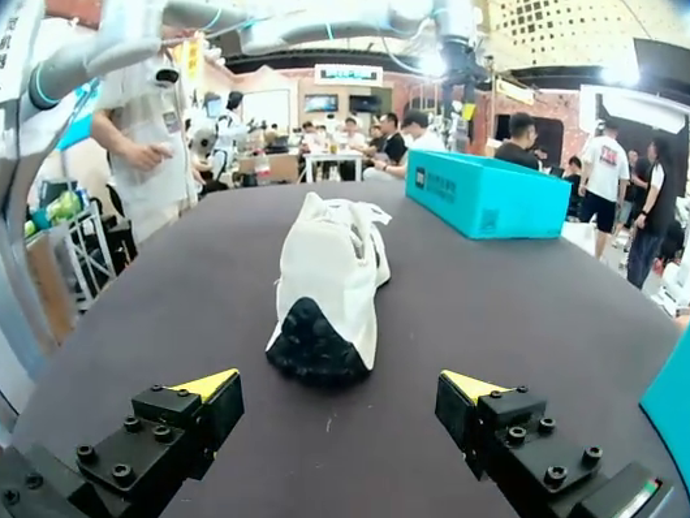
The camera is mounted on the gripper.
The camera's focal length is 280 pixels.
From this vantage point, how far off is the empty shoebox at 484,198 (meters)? 0.446 m
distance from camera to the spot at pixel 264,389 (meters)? 0.193 m
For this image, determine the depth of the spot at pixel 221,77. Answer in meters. 4.968 m
